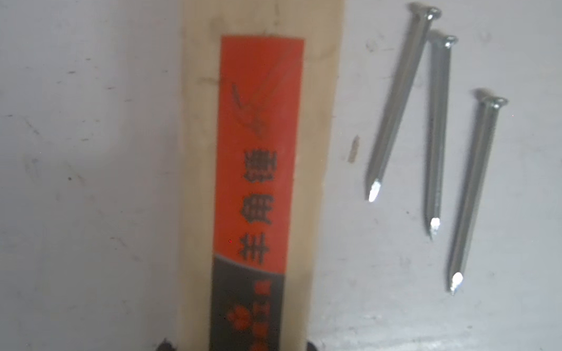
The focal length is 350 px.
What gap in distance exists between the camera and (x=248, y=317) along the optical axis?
7.4 cm

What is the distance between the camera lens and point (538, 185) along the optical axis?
128 mm

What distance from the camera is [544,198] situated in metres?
0.13

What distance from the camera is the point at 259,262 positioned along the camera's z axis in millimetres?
72

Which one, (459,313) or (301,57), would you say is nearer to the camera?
(301,57)

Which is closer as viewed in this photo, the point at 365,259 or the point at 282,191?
the point at 282,191

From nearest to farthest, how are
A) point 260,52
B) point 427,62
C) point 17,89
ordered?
point 260,52 < point 17,89 < point 427,62

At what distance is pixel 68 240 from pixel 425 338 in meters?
0.12

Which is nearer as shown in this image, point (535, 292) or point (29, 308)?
point (29, 308)

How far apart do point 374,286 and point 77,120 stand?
0.11m

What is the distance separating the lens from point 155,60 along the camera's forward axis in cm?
10.8

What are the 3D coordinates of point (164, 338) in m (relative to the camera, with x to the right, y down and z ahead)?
(-0.037, 0.048, 0.109)

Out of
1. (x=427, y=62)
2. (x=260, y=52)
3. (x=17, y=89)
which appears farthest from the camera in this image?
(x=427, y=62)

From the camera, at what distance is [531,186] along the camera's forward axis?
0.13 meters

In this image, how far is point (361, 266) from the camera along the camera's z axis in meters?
0.12

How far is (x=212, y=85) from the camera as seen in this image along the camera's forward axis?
0.214ft

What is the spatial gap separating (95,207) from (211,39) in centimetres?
7.0

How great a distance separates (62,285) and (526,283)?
5.81 inches

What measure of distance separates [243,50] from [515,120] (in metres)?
0.10

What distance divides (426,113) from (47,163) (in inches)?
4.83

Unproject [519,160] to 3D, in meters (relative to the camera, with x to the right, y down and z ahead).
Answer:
(0.076, -0.005, 0.127)

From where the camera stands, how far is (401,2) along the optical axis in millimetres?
121

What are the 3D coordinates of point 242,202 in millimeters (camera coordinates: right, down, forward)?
(-8, 5, 69)
